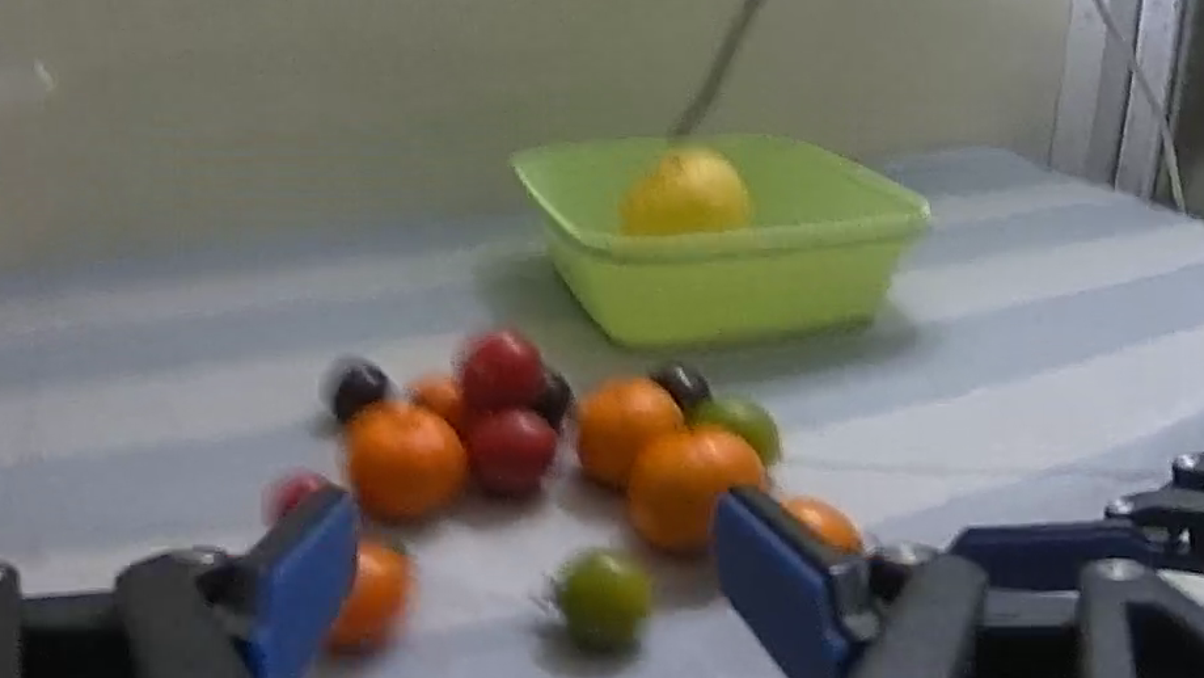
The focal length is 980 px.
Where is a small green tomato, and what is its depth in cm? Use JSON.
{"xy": [602, 599], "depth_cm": 24.5}
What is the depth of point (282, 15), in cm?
53.2
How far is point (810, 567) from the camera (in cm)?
11.1
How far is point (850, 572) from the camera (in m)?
0.106
